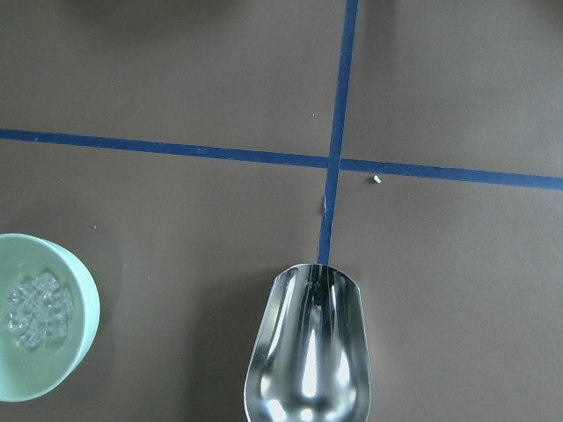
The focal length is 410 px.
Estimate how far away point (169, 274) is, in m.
0.373
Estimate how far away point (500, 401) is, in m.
0.333
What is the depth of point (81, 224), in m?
0.386
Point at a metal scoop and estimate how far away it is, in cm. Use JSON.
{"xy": [308, 375], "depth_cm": 32.3}
